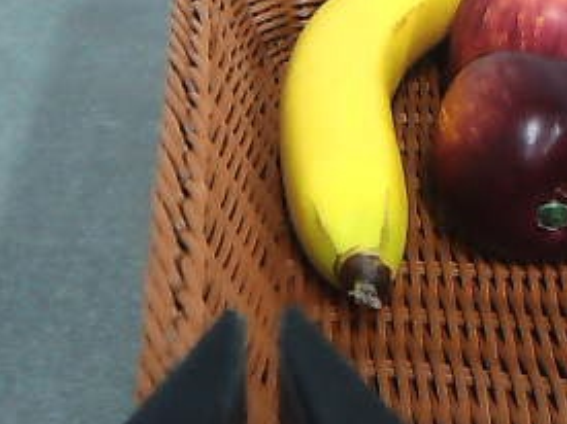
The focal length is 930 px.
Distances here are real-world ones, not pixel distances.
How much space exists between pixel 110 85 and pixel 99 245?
10.1 cm

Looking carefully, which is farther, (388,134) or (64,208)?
(64,208)

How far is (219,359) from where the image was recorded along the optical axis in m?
0.11

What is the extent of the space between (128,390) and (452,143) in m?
0.12

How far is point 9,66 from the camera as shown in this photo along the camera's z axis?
39.0 centimetres

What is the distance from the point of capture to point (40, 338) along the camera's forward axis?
0.28m

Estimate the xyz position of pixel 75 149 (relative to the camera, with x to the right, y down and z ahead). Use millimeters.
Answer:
(-78, -23, 348)

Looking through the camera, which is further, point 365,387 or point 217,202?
point 217,202

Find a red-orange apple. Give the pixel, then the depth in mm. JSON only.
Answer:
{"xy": [553, 5], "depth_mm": 308}

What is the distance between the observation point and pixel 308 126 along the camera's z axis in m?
0.29

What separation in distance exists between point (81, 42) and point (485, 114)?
0.678 feet

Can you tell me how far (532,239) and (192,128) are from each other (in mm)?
107

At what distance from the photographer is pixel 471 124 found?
0.28 m

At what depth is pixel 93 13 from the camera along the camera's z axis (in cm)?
43.4

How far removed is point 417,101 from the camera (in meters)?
0.36

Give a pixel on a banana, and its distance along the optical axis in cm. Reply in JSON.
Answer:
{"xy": [353, 114], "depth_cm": 29.0}

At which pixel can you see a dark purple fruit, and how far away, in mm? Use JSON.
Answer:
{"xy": [541, 151], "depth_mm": 269}

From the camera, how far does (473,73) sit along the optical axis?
292 millimetres

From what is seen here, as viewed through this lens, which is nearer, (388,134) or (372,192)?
(372,192)

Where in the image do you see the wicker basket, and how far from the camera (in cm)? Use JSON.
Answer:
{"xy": [207, 151], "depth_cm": 25.4}

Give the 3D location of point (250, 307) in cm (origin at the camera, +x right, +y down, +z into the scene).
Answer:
(-0.9, 2.5, 25.3)
